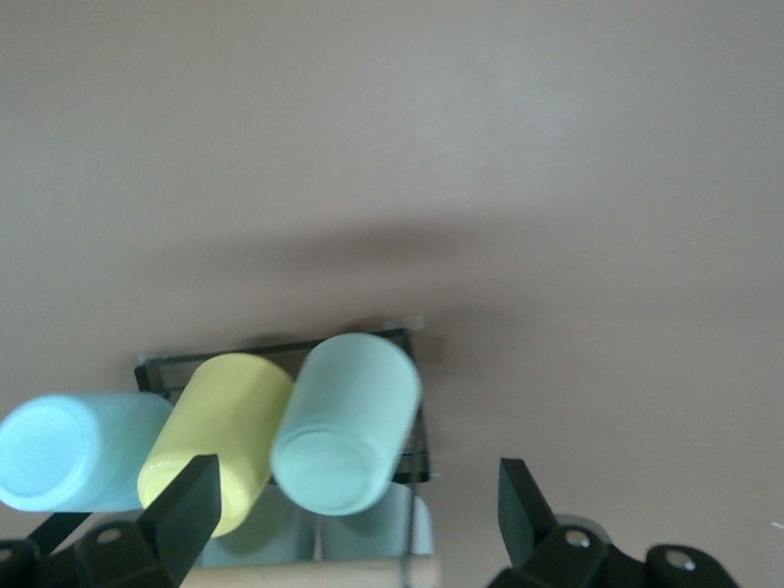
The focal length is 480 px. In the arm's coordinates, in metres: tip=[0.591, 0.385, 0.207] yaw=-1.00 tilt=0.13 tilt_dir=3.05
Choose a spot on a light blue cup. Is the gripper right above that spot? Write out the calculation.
Light blue cup: pixel (358, 388)
Spot straight below the gripper: (389, 358)
Gap right in the image ≈ -0.015 m
Gap up in the image ≈ -0.006 m
Image right, in the arm's axes = (cos(yaw), sin(yaw)) = (cos(-1.00), sin(-1.00)) = (0.540, -0.841)
Image up, in the arm's axes = (-sin(yaw), cos(yaw)) = (0.841, 0.540)
Move = gap right × image right + gap up × image up = -0.015 × (0.540, -0.841) + (-0.006) × (0.841, 0.540) = (-0.013, 0.009) m
New position = tip + move = (0.591, 0.385) + (-0.013, 0.009) = (0.578, 0.394) m
Distance to move = √((-0.013)² + 0.009²) = 0.016 m
Lined up (within 0.02 m)? 0.016 < 0.02, so yes
